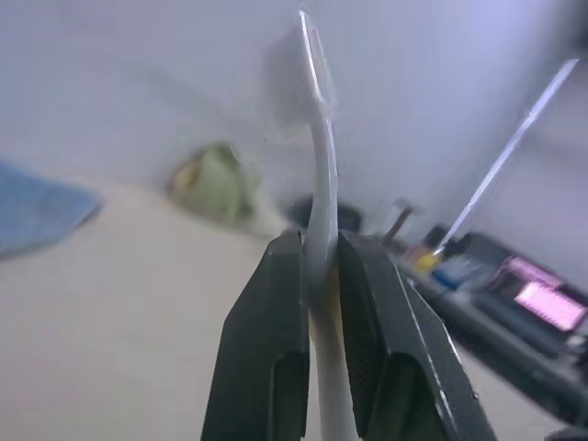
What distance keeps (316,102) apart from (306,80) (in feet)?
0.033

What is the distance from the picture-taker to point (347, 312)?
0.248 feet

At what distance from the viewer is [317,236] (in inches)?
3.67

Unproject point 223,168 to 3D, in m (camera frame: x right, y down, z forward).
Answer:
(-0.132, -0.100, 0.682)

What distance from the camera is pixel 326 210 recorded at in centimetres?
9.5

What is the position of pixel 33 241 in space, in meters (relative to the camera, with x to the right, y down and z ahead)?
(-0.236, 0.018, 0.324)

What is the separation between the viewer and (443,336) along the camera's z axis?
0.206 ft

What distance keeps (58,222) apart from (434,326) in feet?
1.275

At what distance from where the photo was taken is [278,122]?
0.414 feet

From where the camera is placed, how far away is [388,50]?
0.835 m

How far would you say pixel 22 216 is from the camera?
1.066ft

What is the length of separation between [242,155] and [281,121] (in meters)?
0.579

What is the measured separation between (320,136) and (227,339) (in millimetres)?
65

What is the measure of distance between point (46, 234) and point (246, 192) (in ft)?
1.240

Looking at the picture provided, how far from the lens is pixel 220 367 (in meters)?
0.061

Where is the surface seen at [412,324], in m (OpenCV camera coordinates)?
(0.020, 0.018, 0.062)

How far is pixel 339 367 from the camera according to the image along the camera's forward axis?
0.285ft
